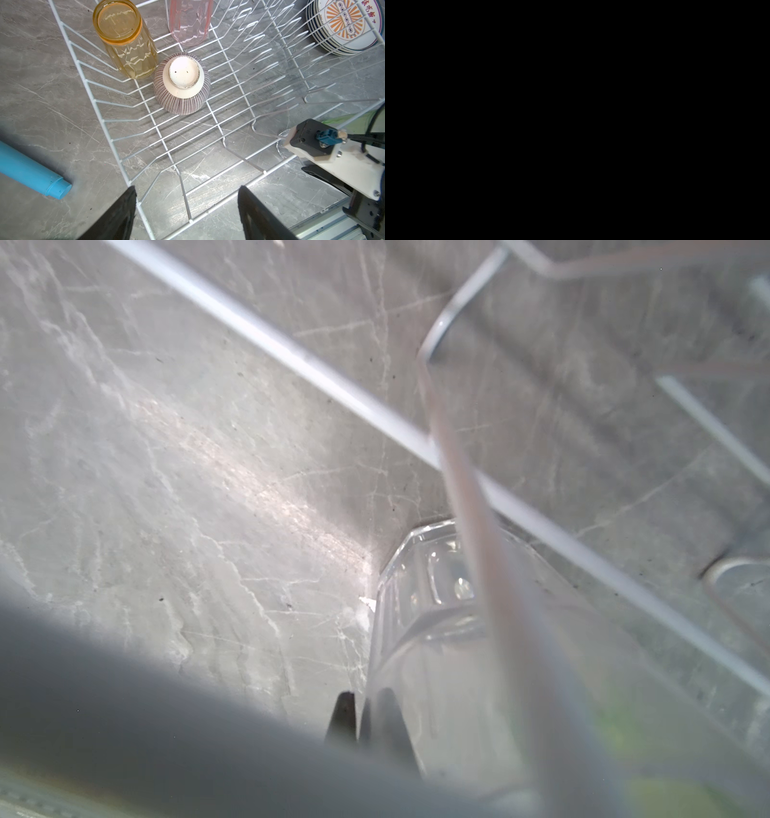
The striped bowl at x=182, y=83 lies roughly 159 mm from the fingertips.
From the fingertips, the distance to the light-blue cylinder at x=31, y=168 comes to 295 mm.
Centering the claw on the yellow tumbler at x=125, y=39 means moving it 80 mm left and 94 mm up.
Looking down the gripper's axis, the fingertips are behind the yellow tumbler at x=125, y=39 by 143 mm.
